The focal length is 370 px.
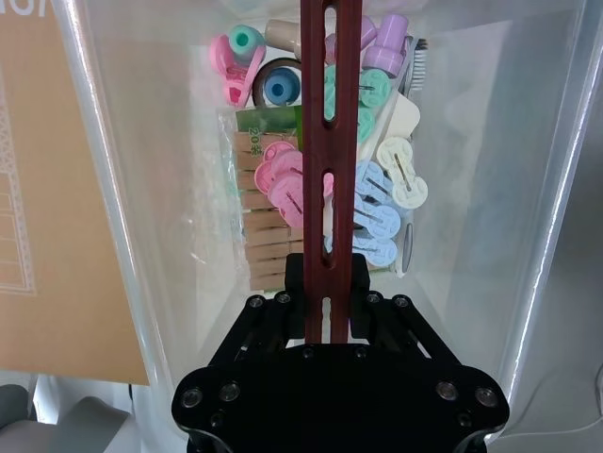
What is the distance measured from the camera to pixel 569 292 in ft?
3.337

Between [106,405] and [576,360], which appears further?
[576,360]

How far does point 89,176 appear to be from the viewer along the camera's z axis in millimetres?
452

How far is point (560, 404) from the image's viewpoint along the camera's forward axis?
3.631 ft

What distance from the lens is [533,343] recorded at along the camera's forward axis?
1067 millimetres

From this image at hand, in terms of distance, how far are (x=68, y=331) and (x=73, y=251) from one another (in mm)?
127

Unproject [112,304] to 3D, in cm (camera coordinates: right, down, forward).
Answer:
(-25.7, 10.6, 50.5)

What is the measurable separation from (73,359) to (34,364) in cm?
6.5

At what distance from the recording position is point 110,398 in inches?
27.87

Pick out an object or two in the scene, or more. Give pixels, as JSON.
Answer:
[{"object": "pegs", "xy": [377, 209]}, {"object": "reddish-brown slotted handle", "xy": [330, 142]}]

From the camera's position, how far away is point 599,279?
0.999 m

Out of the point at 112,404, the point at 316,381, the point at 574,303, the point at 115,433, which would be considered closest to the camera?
the point at 316,381

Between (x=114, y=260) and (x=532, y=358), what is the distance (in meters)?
1.156

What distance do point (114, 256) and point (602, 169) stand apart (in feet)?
3.659

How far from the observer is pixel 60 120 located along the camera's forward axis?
1.419ft

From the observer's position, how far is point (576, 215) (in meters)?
0.964

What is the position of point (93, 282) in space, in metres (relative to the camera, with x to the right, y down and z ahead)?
(-0.278, 0.075, 0.497)

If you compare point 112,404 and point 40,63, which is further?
point 112,404
